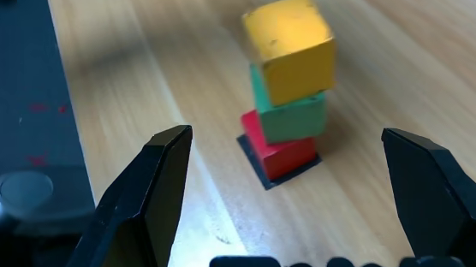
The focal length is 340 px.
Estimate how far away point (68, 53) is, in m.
0.369
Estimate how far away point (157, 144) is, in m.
0.106
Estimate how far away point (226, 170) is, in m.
0.266
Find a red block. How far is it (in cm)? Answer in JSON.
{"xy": [277, 158], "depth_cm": 23.5}
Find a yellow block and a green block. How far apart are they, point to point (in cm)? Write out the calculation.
Yellow block: pixel (291, 36), depth ≈ 17.0 cm
Green block: pixel (296, 120), depth ≈ 21.0 cm
Gap in the image plane ≈ 4.3 cm
Depth gap = 21.0 − 17.0 = 4.0 cm
Distance = √(gap in the image plane² + depth gap²) = √(4.3² + 4.0²) = 5.9 cm
